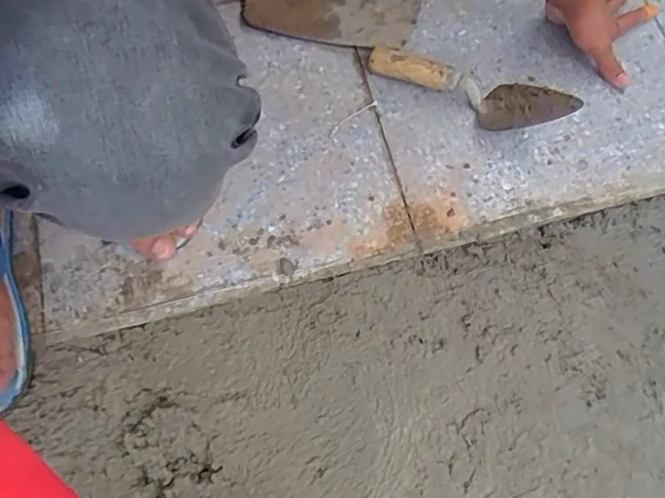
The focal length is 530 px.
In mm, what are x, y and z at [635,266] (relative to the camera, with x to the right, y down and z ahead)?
(336, 20, 563)

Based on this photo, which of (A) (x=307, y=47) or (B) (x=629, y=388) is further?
(A) (x=307, y=47)

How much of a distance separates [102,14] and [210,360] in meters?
0.398

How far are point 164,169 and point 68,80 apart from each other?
0.048 metres

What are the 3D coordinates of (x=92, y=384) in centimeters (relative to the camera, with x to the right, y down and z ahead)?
(-24.0, 13.6, 55.9)

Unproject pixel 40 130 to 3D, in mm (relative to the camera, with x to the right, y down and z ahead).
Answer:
(-113, -46, 217)

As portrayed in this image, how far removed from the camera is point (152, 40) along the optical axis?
229 millimetres

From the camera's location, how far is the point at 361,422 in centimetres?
53.4

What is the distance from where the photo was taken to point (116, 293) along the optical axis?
22.99 inches

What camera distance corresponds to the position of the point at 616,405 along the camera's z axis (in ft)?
1.724

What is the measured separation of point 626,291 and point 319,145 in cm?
38.4

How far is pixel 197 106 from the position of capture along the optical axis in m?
0.245

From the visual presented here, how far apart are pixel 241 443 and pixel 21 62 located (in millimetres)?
416

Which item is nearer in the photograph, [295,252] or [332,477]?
[332,477]

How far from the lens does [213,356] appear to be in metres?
0.561

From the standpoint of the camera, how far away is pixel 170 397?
0.545 meters

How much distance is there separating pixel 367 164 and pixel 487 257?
174 mm

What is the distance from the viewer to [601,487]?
50.4cm

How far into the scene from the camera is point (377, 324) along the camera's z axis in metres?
0.564

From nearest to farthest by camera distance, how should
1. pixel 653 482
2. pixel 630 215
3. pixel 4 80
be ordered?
pixel 4 80
pixel 653 482
pixel 630 215

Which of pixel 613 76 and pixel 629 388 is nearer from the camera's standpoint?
pixel 629 388

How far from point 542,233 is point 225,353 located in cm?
37.1

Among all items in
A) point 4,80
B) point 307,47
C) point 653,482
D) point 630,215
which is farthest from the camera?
point 307,47
